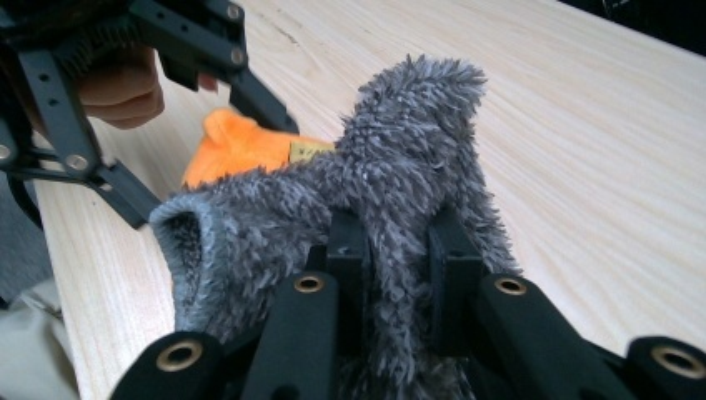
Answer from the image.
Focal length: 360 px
Query: What's the range from the camera to the grey cloth @ (400, 167)? A rough figure will do.
Result: 8 centimetres
Query: In this picture, how far from the camera is the surface at (440, 87)? A rough figure will do.
Result: 9 centimetres
Query: Find the depth of the surface at (355, 344). A rough figure will do.
Result: 8 centimetres
Query: How far away from the viewer does the surface at (174, 172) sit? A rough figure will do.
Result: 27 centimetres
Query: How far off is the surface at (208, 302) from whoever took this picture? A rough figure will do.
Result: 9 centimetres
